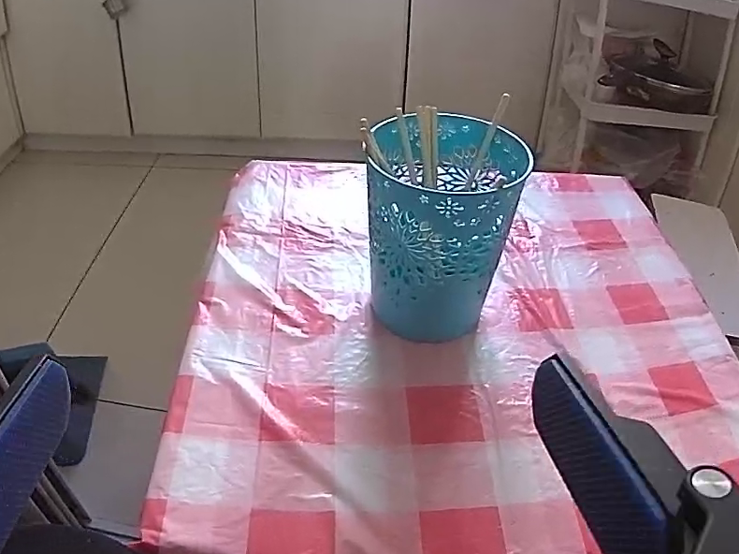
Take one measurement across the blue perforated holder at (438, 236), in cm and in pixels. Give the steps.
Real size ≈ 19.7 cm
Edge pixels: (414, 341), (459, 115)
Apparent size = √((459 - 414)² + (341 - 115)²) = 230 px
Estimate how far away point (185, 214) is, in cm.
138.8
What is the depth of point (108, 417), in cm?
89.7
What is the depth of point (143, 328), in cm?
107.8
